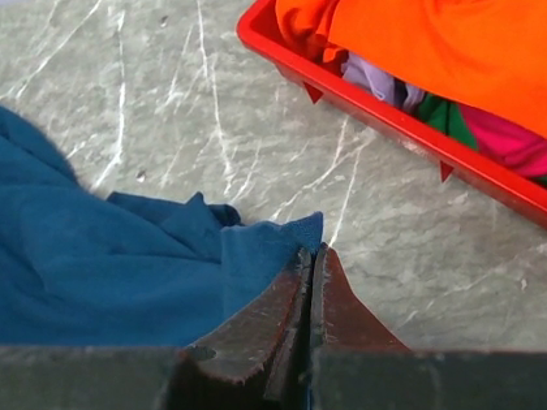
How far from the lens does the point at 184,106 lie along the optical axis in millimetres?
540

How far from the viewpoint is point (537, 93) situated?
315 mm

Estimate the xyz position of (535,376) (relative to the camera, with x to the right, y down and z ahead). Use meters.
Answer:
(0.017, 0.011, 0.031)

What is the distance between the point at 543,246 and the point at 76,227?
0.388 m

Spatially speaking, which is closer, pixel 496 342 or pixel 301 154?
pixel 496 342

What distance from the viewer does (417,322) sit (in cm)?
38.2

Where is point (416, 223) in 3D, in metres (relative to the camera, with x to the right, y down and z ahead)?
(0.117, 0.015, 0.411)

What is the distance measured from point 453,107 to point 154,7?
38.8 centimetres

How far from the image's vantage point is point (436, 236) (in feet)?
1.316

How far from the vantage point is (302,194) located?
456mm

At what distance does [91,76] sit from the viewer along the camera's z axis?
0.603 metres

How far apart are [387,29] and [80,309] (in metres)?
0.333

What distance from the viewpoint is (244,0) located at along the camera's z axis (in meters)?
0.572

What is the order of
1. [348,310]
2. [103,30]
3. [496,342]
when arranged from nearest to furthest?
[348,310] < [496,342] < [103,30]

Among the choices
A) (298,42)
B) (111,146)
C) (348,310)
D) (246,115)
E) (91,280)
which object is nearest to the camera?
(348,310)

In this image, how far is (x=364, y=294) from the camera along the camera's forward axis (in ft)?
1.325

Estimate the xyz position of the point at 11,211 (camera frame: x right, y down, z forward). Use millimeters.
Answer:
(-255, 6, 533)

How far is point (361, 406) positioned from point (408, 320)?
37.4cm

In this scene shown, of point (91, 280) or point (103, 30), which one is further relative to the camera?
point (103, 30)

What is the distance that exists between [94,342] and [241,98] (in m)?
0.261

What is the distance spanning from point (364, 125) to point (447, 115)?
0.080m

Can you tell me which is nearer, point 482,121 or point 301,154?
point 482,121

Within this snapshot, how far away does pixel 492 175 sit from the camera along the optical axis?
326mm
